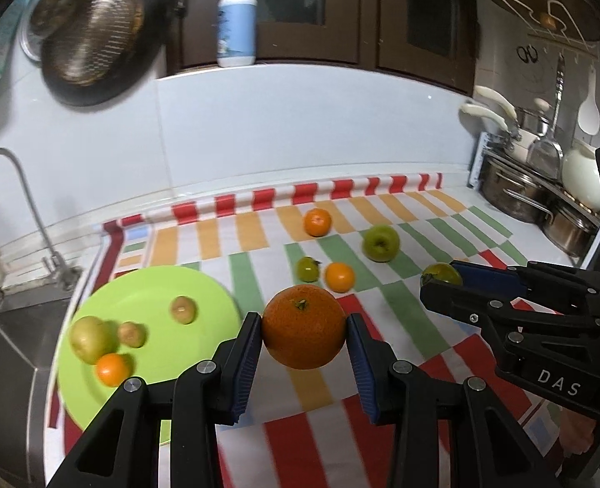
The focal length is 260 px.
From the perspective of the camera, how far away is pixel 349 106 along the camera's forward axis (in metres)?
0.405

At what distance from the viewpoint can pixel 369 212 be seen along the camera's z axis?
0.440 meters

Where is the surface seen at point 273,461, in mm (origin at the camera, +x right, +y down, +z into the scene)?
(-21, 161, 140)

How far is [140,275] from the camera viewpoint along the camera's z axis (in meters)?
0.276

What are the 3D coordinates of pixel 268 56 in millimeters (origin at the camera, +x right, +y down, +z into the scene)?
(-57, -337, 368)

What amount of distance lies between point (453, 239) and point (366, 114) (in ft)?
0.895

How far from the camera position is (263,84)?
0.341 metres

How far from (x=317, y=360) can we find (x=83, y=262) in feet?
1.446

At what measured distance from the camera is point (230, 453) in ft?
0.466

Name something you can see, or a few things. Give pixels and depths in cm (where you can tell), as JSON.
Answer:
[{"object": "green plate", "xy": [153, 288], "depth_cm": 26.9}, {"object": "small orange", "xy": [113, 370], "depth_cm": 16.0}, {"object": "pale yellow-green fruit", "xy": [89, 338]}, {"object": "table", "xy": [298, 450], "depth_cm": 14.8}]

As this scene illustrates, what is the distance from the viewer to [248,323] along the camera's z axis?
0.353 feet

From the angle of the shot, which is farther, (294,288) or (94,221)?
(94,221)

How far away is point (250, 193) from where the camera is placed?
16.29 inches

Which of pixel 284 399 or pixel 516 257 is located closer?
pixel 284 399

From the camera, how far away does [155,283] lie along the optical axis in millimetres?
273

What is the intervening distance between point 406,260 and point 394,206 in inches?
6.58

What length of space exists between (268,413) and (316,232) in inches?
9.86

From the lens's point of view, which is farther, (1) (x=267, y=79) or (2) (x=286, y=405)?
(1) (x=267, y=79)
